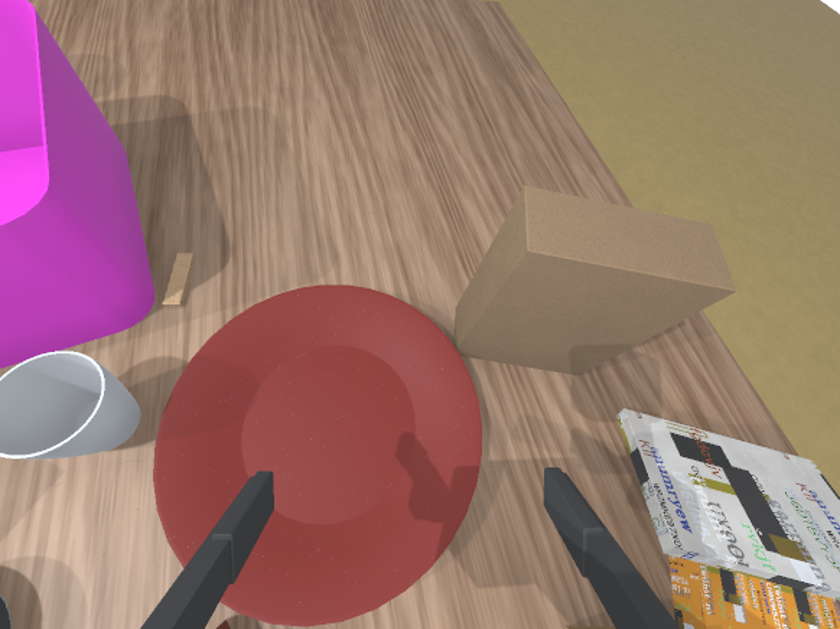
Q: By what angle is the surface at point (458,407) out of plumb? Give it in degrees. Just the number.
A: 63
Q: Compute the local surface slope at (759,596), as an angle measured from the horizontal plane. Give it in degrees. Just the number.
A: 0
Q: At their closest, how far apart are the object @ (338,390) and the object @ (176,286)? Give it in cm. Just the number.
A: 5.3
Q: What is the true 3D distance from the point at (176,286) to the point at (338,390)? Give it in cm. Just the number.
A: 16.5
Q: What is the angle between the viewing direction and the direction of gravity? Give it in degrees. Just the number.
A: 27
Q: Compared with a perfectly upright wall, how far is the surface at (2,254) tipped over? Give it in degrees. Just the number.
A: 0
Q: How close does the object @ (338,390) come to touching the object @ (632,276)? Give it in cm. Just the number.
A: 0.4
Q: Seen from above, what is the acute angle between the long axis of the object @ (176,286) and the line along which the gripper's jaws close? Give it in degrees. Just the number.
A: 86
